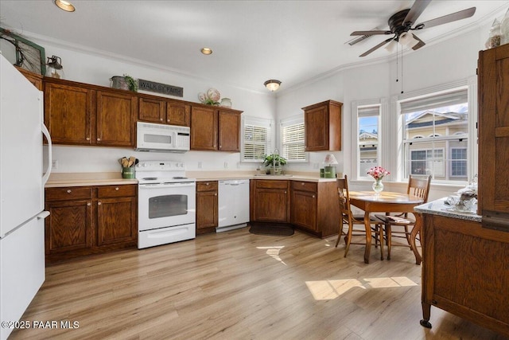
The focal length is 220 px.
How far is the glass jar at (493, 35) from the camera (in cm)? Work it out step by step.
Edge pixels: (497, 19), (487, 48)
True size ≈ 19.4 cm
Size in the image = sqrt((497 - 487)^2 + (48 - 19)^2) = 31 px
Depth = focal length * true size / size in the image = 220 * 19.4 / 31 = 137.7 cm
